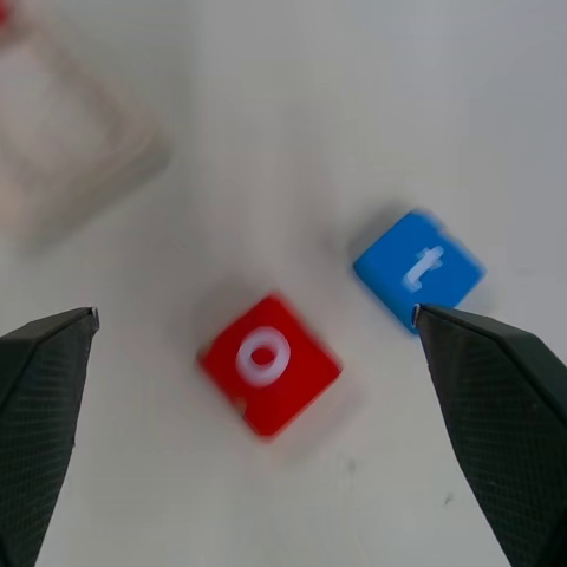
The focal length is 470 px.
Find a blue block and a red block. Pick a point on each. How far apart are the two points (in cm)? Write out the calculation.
Blue block: at (416, 265), depth ≈ 14.6 cm
Red block: at (267, 363), depth ≈ 13.5 cm
Gap across the image ≈ 5.6 cm
Depth gap = 14.6 - 13.5 = 1.1 cm
Straight-line distance = √(gap across the image² + depth gap²) = √(5.6² + 1.1²) = 5.7 cm
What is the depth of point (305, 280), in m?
0.149
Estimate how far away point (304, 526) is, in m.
0.127
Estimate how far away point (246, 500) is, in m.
0.126
